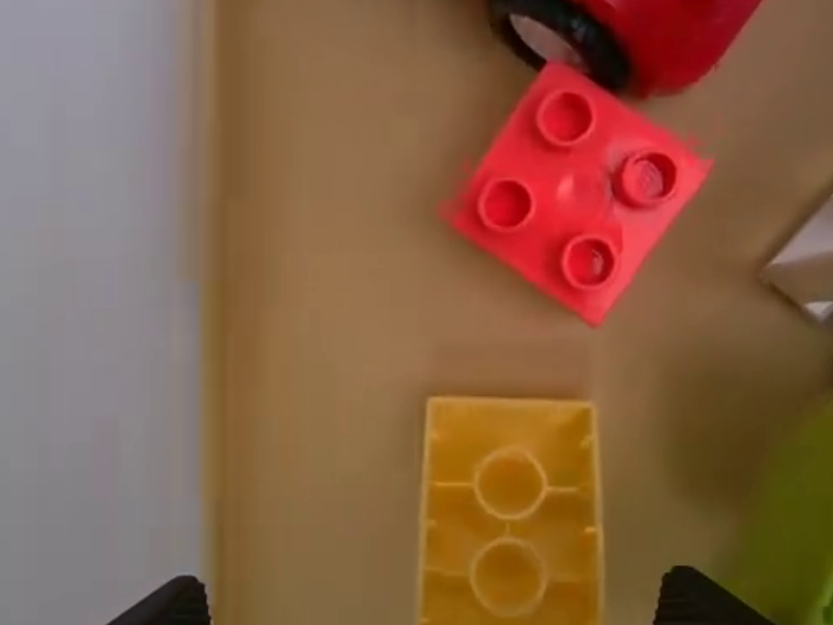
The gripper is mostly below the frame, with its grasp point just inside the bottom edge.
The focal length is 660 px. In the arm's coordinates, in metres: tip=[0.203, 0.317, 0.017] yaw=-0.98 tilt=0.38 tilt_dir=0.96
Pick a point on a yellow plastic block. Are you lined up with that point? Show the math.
Yellow plastic block: at (510, 534)
Going straight down, the gripper lands at: (455, 540)
Gap right in the image ≈ 0.010 m
Gap up in the image ≈ 0.001 m
Image right, in the arm's axes = (cos(yaw), sin(yaw)) = (cos(-0.98), sin(-0.98)) = (0.557, -0.830)
Image up, in the arm's axes = (-sin(yaw), cos(yaw)) = (0.830, 0.557)
Move = gap right · image right + gap up · image up = 0.010 · (0.557, -0.830) + 0.001 · (0.830, 0.557) = (0.006, -0.008) m
New position = tip + move = (0.203, 0.317) + (0.006, -0.008) = (0.209, 0.309) m
Length of the move = √(0.006² + (-0.008)²) = 0.010 m
Lined up (within 0.02 m)? 0.010 < 0.02, so yes
